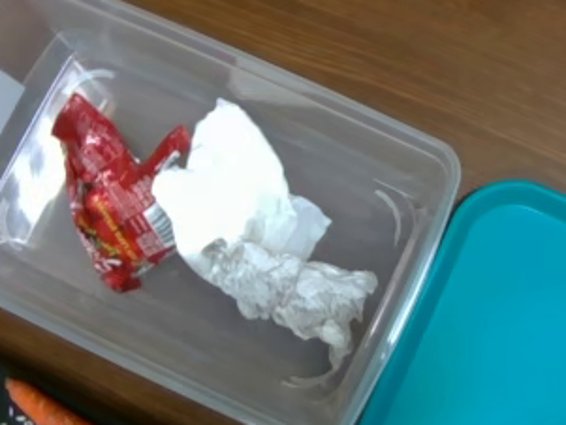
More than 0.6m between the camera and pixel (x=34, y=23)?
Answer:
no
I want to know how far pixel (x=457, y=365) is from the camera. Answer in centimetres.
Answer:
40.7cm
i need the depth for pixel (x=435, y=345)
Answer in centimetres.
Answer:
41.2cm
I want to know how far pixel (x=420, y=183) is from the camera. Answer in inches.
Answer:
16.4in
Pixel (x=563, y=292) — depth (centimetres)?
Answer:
40.5cm
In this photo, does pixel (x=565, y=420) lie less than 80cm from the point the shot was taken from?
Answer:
yes
